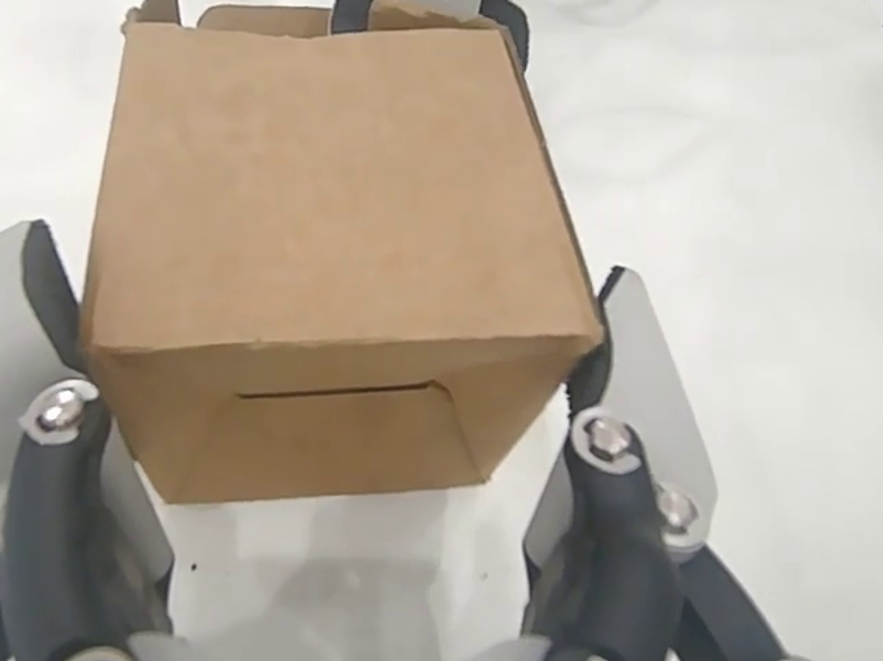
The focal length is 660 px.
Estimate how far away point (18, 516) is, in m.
0.075
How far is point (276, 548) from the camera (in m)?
0.154
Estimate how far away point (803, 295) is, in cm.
20.4
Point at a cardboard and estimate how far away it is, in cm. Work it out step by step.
Location: (338, 287)
Edge pixels: (93, 232), (586, 277)
Span in the image = √((586 - 93)² + (277 - 232)²) = 495 px
Actual span ≈ 7.8 cm
Depth = focal length · actual span / span in the image = 660 · 7.8 / 495 = 10.4 cm
